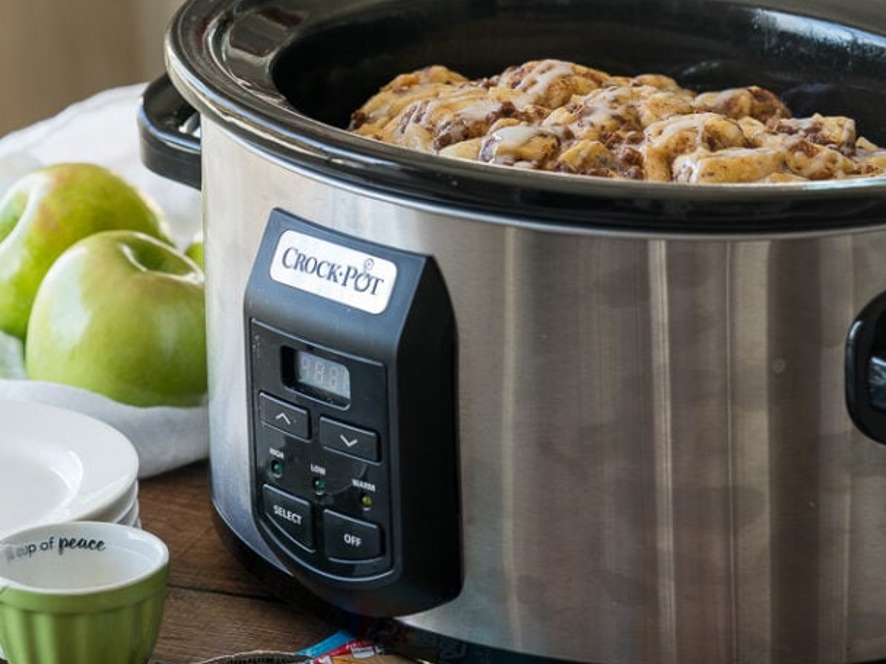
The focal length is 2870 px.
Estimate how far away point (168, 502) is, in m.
1.168
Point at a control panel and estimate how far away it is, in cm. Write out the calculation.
Pixel: (353, 418)
Edge pixels: (324, 228), (383, 613)
Apparent span = √((383 - 324)² + (613 - 228)²) = 389 px
Physical span ≈ 13.8 cm
Distance = focal length × physical span / apparent span = 2870 × 13.8 / 389 = 101.8 cm
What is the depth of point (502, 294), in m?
0.973
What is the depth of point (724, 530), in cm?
98.2
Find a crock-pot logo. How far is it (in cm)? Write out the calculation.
Pixel: (333, 272)
Edge pixels: (273, 253), (391, 291)
Apparent span = √((391 - 273)² + (291 - 253)²) = 124 px
Physical span ≈ 4.4 cm
Distance = focal length × physical span / apparent span = 2870 × 4.4 / 124 = 101.8 cm
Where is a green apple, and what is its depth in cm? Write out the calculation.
Pixel: (121, 321)
Edge pixels: (38, 289), (205, 352)
Apparent span = √((205 - 38)² + (352 - 289)²) = 178 px
Physical span ≈ 7.4 cm
Distance = focal length × physical span / apparent span = 2870 × 7.4 / 178 = 119.3 cm
